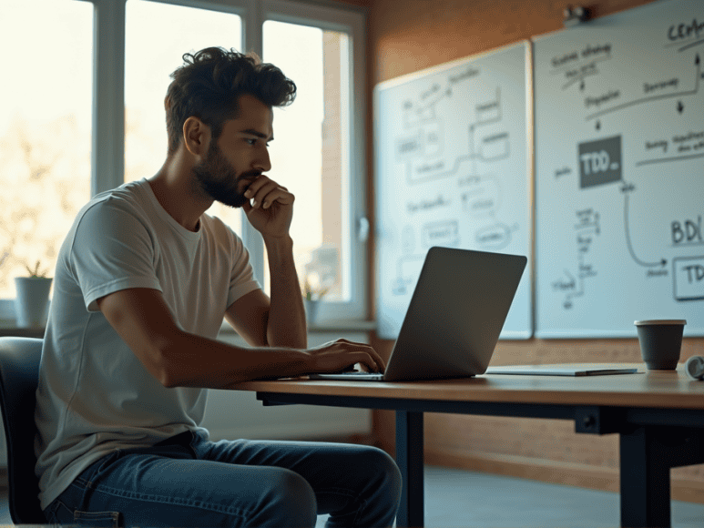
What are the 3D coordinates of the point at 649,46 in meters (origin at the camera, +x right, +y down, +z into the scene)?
(1.25, -0.91, 3.71)

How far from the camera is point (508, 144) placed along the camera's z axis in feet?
14.3

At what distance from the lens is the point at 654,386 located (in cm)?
114

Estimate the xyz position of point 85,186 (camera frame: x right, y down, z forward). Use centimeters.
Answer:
(-130, -38, 438)

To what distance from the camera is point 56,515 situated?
4.92ft

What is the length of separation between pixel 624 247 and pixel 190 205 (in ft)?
8.25

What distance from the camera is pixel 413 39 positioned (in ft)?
16.2

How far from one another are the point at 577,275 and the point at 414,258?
3.59 feet

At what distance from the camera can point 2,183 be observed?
4182mm

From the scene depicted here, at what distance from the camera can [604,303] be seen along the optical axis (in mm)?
3860

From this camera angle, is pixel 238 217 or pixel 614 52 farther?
pixel 238 217

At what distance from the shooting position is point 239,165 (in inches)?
69.0

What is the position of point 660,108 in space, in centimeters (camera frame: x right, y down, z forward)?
(128, -64, 367)

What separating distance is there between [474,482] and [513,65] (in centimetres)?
200

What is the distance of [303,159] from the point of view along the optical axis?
199 inches

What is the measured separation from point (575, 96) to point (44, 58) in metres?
2.51

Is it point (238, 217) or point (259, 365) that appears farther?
point (238, 217)

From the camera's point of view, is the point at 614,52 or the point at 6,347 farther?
the point at 614,52

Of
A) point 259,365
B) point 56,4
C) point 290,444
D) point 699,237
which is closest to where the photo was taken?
point 259,365

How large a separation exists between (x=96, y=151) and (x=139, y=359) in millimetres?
3132

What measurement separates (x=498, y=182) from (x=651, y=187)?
0.88 metres

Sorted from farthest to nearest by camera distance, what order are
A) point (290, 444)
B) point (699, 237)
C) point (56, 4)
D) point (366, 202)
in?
point (366, 202), point (56, 4), point (699, 237), point (290, 444)

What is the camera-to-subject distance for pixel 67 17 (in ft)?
14.3
